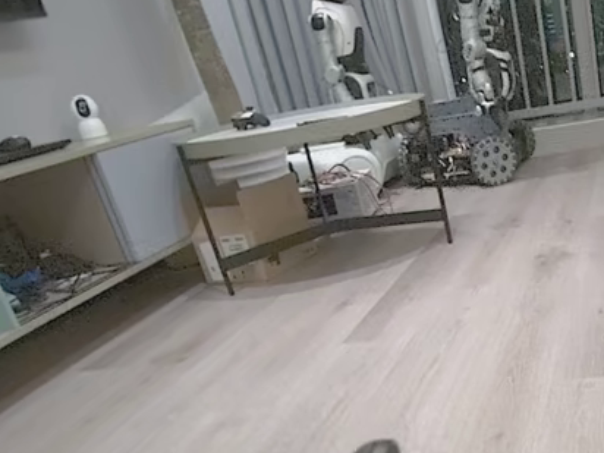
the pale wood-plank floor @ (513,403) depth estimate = 1.25 metres
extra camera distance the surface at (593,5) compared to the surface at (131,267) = 1.26 metres
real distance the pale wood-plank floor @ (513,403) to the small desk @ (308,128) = 1.23 metres
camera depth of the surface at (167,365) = 1.99 metres
